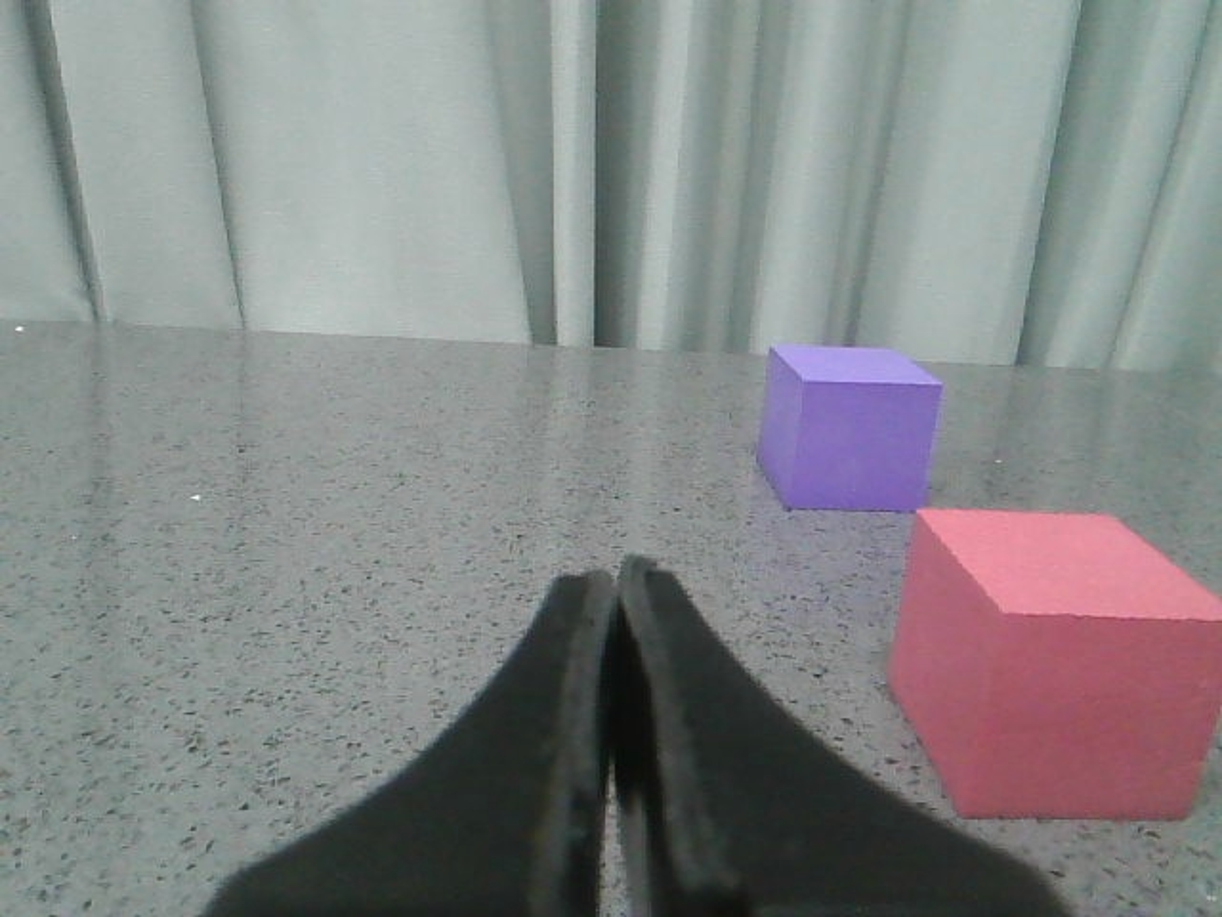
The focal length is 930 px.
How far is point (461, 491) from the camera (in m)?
0.41
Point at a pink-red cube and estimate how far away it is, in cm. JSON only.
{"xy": [1054, 673], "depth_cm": 22.5}
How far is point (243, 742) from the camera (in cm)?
24.9
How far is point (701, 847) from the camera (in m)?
0.06
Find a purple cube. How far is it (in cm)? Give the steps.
Location: (850, 411)
Edge pixels: (763, 424), (935, 432)
Size in pixels = √((935 − 763)² + (432 − 424)²) = 172 px
True size ≈ 7.9 cm
Depth = focal length × true size / size in pixels = 930 × 7.9 / 172 = 42.7 cm
